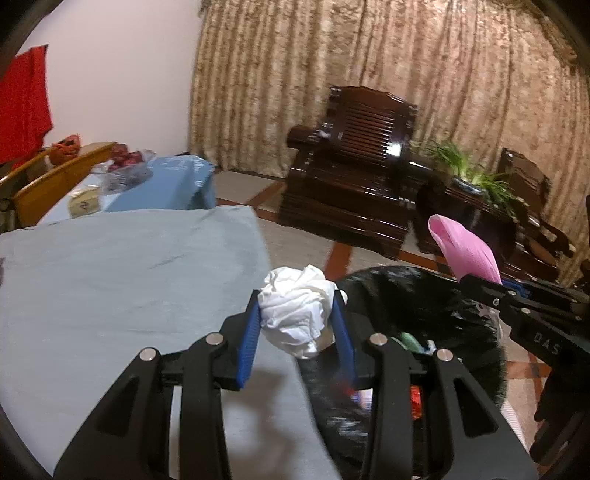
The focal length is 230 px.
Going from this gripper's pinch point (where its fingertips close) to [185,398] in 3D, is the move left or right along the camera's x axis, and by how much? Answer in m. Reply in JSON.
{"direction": "left", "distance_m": 0.030}

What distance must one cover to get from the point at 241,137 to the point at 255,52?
909mm

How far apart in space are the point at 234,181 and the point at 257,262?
184.0 cm

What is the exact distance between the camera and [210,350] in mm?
68

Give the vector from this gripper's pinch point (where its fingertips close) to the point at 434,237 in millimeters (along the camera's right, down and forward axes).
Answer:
(122, -39, 44)

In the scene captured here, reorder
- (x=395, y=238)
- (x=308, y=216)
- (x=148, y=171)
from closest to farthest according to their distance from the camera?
(x=148, y=171) → (x=395, y=238) → (x=308, y=216)

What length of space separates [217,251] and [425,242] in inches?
55.86

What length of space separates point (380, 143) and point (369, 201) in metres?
0.670

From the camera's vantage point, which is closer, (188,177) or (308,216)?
(188,177)

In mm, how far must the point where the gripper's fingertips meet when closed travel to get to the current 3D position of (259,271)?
232

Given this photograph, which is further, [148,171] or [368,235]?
[368,235]

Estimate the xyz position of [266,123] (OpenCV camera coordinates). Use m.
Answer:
(-0.296, -1.144, 1.956)

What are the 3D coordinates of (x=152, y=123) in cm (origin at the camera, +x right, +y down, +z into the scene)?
(-138.7, -115.0, 163.4)

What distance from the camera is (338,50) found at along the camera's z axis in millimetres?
1363

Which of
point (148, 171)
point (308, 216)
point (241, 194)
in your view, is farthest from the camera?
point (241, 194)

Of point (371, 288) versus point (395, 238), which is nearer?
point (371, 288)

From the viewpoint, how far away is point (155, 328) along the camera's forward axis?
256mm

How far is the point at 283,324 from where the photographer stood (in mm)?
103

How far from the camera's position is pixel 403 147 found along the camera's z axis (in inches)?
57.84

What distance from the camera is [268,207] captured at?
5.440 ft

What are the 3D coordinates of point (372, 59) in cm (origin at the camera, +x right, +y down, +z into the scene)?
(61.6, -148.3, 131.0)

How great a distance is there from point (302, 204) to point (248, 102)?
53.02 inches

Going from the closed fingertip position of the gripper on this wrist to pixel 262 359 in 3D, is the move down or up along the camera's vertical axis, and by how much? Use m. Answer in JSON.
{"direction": "down", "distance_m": 0.100}

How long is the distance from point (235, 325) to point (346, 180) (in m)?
1.333

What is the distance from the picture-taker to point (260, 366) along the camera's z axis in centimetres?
23.1

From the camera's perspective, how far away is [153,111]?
5.164 feet

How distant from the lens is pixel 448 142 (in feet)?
4.595
